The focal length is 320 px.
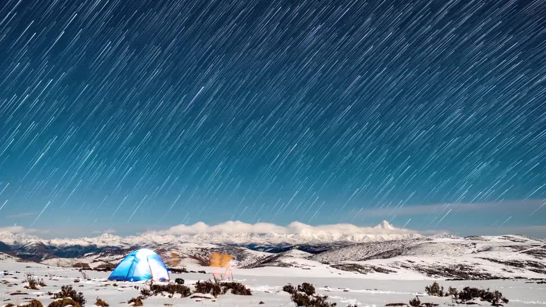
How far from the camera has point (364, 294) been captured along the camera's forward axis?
16406 mm

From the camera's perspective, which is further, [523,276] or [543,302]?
[523,276]

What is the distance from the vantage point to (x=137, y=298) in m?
11.9

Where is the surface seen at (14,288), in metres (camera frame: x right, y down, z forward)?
(-11.85, 6.17, 14.70)

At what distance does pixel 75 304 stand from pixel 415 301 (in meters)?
12.0

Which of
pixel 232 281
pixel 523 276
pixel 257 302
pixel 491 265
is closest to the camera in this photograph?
pixel 257 302

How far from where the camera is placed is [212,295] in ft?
44.5

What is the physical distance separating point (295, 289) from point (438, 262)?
57.1 metres

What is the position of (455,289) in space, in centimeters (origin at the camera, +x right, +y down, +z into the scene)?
(891, 662, 1564)

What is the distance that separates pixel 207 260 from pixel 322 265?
126 feet

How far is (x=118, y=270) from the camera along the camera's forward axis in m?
20.5

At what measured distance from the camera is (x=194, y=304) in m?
11.6

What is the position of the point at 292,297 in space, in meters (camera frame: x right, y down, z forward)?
(0.77, 5.74, 12.77)

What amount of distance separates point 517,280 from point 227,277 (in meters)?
25.0

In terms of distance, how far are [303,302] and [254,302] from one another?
6.18 feet

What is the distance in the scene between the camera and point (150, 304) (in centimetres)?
1137

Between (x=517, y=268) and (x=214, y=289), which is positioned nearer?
(x=214, y=289)

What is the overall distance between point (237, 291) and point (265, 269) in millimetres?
25443

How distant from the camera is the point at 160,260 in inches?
860

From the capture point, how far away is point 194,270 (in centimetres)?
3322

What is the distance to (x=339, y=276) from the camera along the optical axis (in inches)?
1405

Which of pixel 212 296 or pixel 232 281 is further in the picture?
pixel 232 281

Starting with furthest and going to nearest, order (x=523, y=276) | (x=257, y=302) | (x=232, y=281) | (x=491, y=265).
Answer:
(x=491, y=265) > (x=523, y=276) > (x=232, y=281) > (x=257, y=302)
